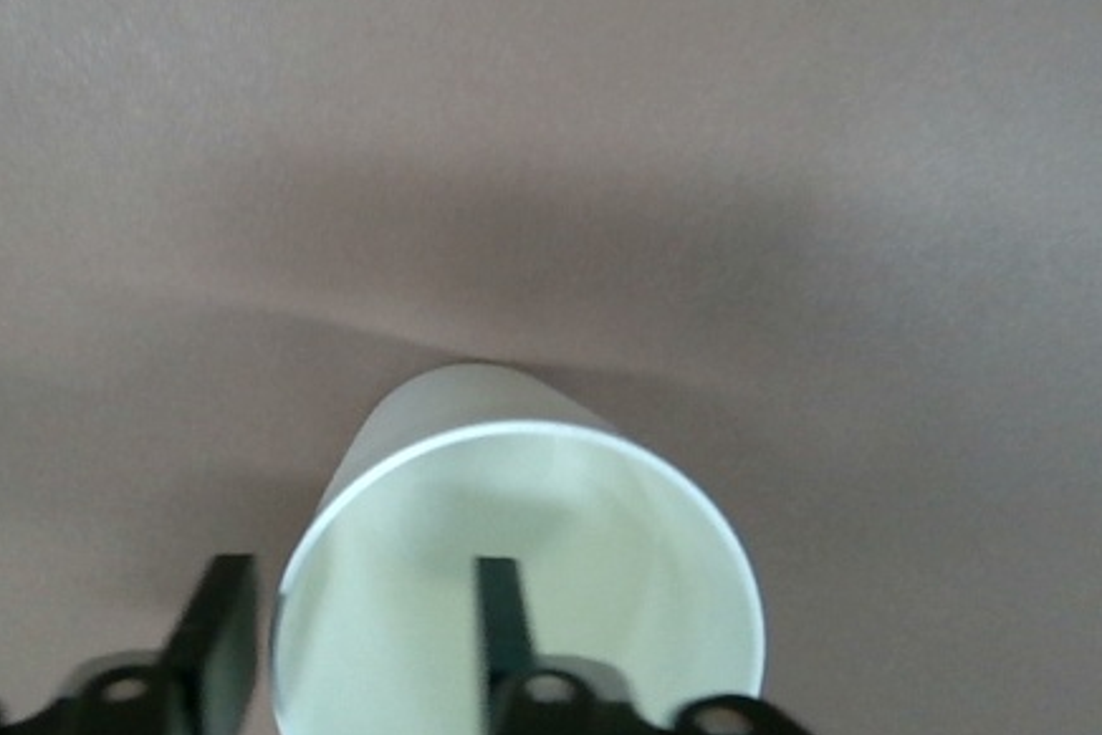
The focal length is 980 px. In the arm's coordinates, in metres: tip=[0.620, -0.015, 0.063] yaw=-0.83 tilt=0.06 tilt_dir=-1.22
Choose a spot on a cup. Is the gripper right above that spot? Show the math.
Cup: at (473, 460)
Where the gripper would land: (363, 534)
Error right in the picture ≈ 0.026 m
Error up in the picture ≈ 0.013 m
Picture right, in the arm's axes = (cos(yaw), sin(yaw)) = (cos(-0.83), sin(-0.83)) = (0.675, -0.738)
Picture up, in the arm's axes = (-sin(yaw), cos(yaw)) = (0.738, 0.675)
Move = error right · picture right + error up · picture up = 0.026 · (0.675, -0.738) + 0.013 · (0.738, 0.675) = (0.027, -0.010) m
Target = tip + move = (0.620, -0.015) + (0.027, -0.010) = (0.647, -0.025) m
Distance to move = √(0.027² + (-0.010)²) = 0.029 m
Lined up (within 0.02 m)? 0.029 ≥ 0.02, so no
